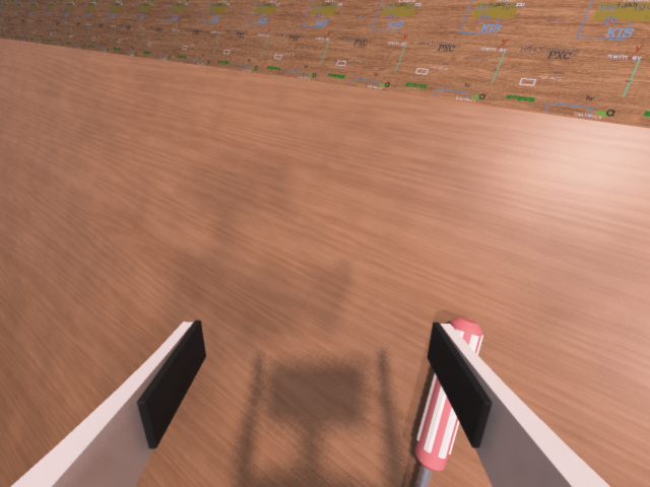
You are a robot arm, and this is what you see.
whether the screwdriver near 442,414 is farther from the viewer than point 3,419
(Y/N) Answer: N
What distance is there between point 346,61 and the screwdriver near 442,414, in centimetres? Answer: Best guess: 110.2 cm.
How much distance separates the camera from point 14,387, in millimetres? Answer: Somewhere near 346 mm.
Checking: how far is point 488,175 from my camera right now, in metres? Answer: That's 0.156 m.
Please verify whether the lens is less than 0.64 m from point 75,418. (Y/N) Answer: Y
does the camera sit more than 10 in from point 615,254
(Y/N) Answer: N
